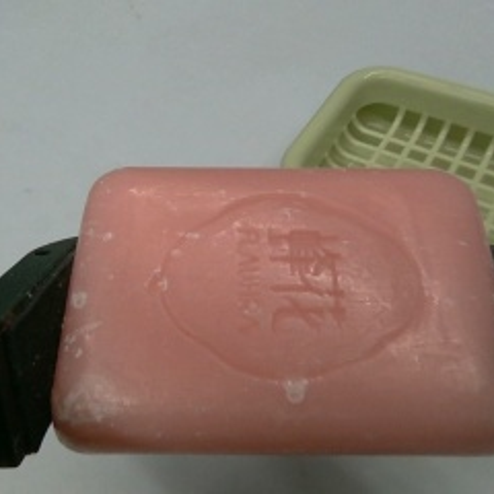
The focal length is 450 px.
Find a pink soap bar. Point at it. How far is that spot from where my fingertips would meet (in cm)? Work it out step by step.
Where the fingertips would meet: pixel (269, 272), depth: about 11.2 cm
Pink soap bar: pixel (287, 315), depth: about 7.1 cm
Forward = object depth - fingertip depth = 7.1 - 11.2 = -4.1 cm
Right of the fingertips: about 0.0 cm
Down from the fingertips: about 0.4 cm
Straight-line distance = sqrt(forward^2 + right^2 + down^2) = sqrt((-4.1)^2 + 0.0^2 + 0.4^2) = 4.1 cm
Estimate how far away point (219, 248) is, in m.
0.08
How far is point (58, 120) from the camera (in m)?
0.24
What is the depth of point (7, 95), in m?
0.26
